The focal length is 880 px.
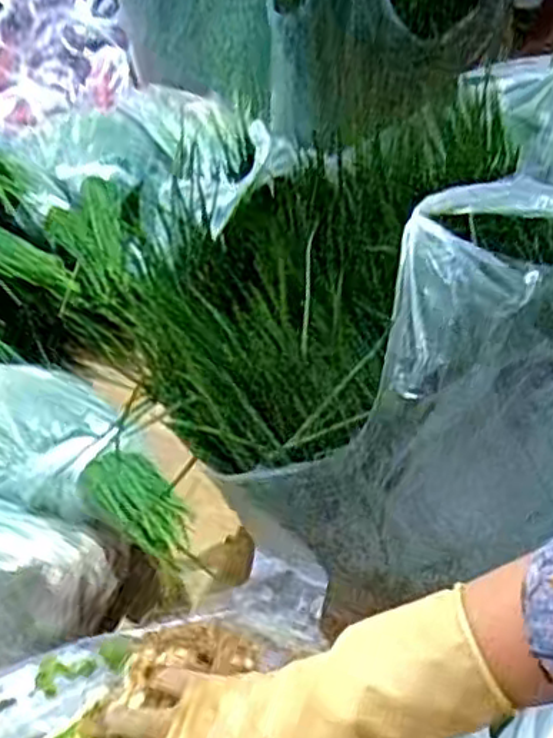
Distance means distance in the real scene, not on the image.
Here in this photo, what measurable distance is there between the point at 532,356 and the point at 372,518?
0.18m

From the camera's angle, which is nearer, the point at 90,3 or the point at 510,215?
the point at 510,215

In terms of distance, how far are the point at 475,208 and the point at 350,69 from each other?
101.1cm

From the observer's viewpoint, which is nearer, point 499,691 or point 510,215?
point 499,691

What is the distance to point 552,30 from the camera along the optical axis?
2.01 metres

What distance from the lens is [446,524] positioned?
69.5 centimetres

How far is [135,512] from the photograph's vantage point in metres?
0.94

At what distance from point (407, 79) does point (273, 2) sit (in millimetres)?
351

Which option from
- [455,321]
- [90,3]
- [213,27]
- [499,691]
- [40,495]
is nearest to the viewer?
[499,691]

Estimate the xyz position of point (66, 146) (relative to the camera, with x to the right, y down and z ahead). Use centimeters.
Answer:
(-35.4, -37.4, 158.9)

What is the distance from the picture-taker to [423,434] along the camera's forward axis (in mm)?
654

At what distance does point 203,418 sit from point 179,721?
0.24 meters

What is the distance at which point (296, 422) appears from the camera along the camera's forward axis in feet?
2.08

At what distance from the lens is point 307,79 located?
1.63 meters

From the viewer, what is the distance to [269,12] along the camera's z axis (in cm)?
153.5

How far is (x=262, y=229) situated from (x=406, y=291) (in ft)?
0.76

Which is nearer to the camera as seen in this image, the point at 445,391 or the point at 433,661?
the point at 433,661

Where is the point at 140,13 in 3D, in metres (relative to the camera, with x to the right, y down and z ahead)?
(-0.280, -0.743, 1.976)

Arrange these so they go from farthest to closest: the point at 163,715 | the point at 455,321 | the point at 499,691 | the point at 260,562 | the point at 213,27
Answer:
the point at 213,27 → the point at 260,562 → the point at 455,321 → the point at 163,715 → the point at 499,691

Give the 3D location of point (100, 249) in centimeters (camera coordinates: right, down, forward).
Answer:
(-26.7, -18.0, 140.9)

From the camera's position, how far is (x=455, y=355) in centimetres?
63.8

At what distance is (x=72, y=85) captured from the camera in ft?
6.99

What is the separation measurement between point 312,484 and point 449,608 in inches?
11.19
